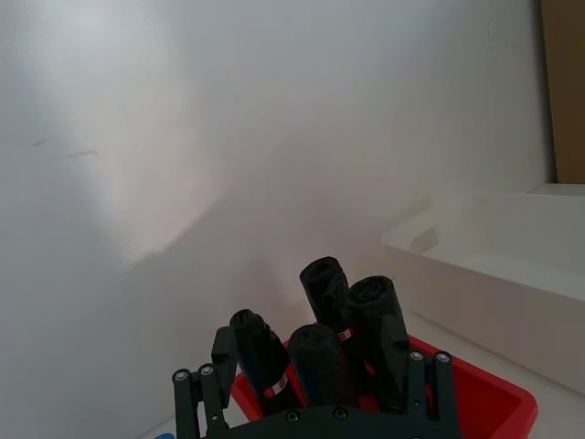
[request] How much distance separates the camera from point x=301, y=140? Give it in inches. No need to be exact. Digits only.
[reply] 20
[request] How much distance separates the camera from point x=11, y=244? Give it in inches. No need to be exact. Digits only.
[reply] 15
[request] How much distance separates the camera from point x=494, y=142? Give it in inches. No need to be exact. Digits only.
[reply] 28
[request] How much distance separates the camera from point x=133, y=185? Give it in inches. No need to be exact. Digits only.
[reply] 16
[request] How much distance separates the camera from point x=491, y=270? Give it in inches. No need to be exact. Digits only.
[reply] 21
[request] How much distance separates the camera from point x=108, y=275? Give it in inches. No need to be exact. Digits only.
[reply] 16
